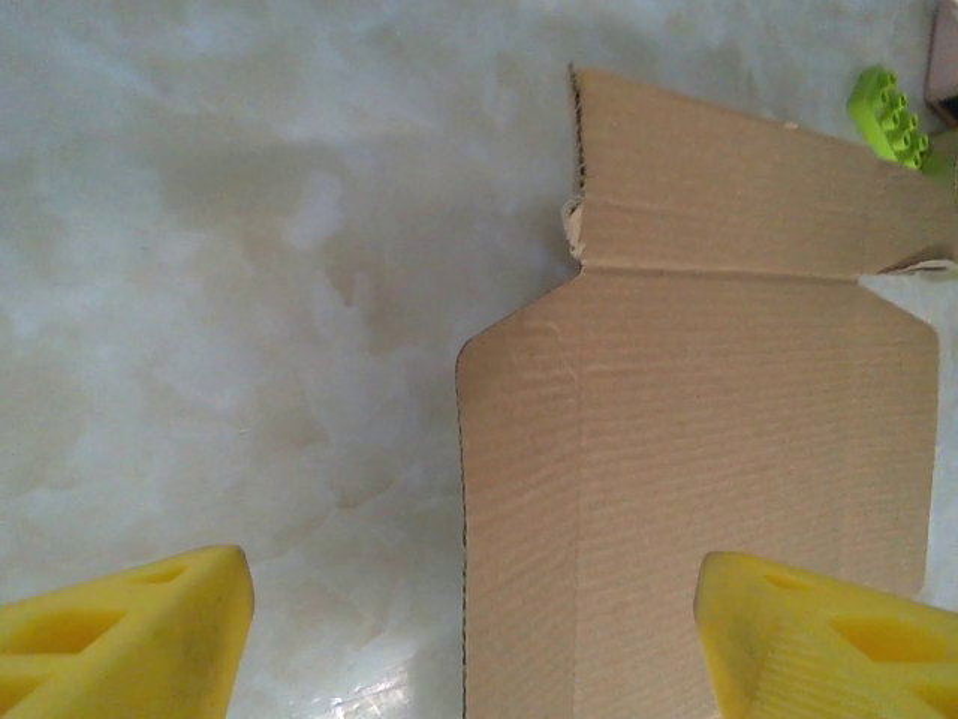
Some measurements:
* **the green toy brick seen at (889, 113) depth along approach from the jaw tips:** 29 cm.
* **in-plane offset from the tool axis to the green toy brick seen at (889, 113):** Right by 24 cm and up by 5 cm.
